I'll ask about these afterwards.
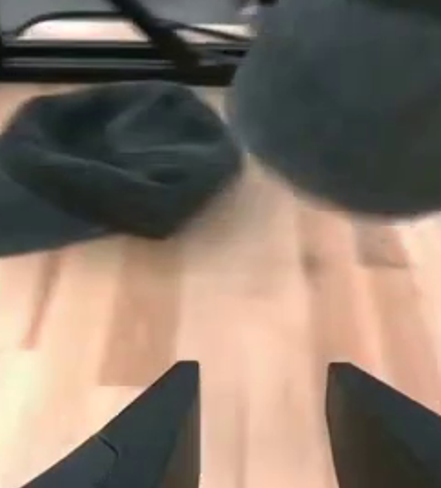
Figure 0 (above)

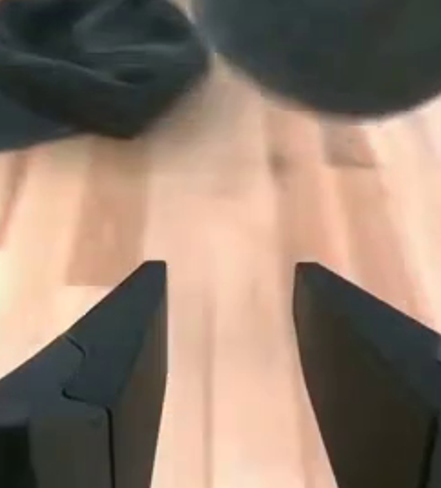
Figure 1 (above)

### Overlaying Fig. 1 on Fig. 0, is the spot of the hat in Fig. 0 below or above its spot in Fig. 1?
Below.

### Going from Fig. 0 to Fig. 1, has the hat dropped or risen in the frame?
Risen.

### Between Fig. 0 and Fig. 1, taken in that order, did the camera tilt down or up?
Down.

